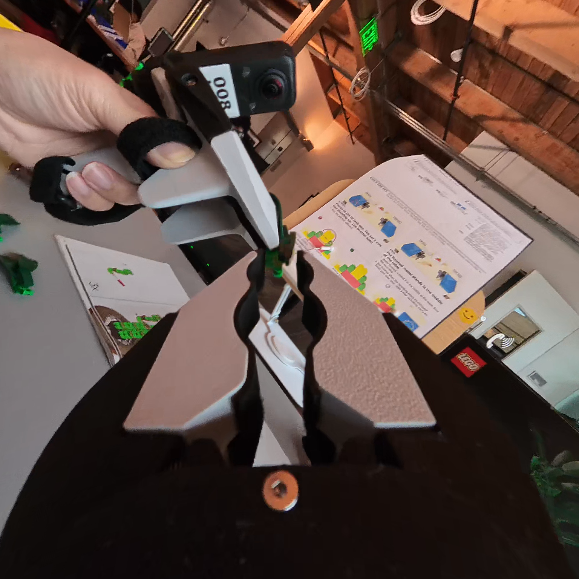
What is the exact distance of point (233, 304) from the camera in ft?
0.322

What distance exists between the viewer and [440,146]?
419.8 centimetres

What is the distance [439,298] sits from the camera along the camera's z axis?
1.583 feet

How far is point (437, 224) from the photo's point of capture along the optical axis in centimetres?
52.6

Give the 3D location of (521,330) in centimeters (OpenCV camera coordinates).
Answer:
(288.9, 48.6, 382.7)

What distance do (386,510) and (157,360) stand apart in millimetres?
60

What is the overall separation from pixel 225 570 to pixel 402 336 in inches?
2.55

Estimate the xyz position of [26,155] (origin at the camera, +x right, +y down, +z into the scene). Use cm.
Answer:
(-14.8, -7.6, 16.7)

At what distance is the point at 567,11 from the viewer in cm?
234.0

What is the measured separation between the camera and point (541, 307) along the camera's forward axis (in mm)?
3734

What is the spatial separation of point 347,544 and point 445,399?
0.126 feet

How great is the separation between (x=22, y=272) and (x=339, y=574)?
33.5cm

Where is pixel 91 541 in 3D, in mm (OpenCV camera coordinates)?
(-29, 37, 46)

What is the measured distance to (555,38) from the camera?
2366 mm

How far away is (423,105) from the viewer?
485.9 cm

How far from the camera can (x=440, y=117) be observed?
15.676 feet

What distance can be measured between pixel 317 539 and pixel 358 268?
0.489 metres

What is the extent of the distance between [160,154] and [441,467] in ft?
0.551
